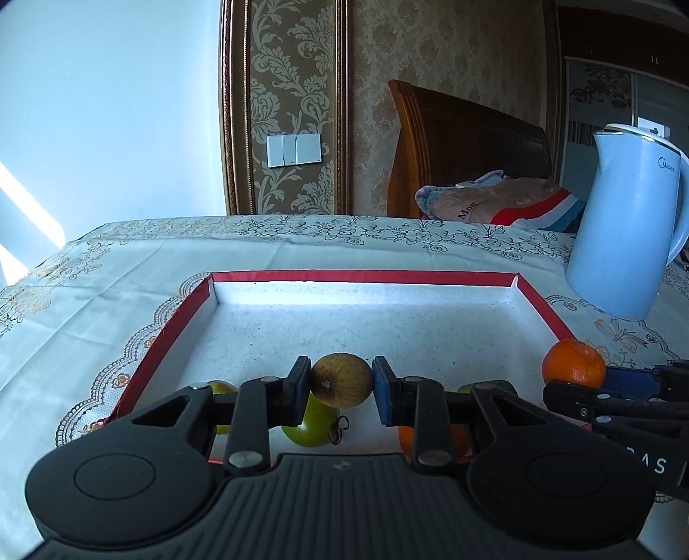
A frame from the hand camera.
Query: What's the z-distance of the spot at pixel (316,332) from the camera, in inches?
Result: Somewhere near 10.9 in.
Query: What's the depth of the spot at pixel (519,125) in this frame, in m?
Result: Around 1.660 m.
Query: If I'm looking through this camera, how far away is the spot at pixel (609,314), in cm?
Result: The camera is 29.2 cm from the spot at pixel (609,314).
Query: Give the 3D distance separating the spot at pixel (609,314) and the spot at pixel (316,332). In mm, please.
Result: It's about 352 mm.
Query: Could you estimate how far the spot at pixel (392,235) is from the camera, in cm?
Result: The spot at pixel (392,235) sits about 49.7 cm away.
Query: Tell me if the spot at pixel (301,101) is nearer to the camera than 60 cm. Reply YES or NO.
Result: NO
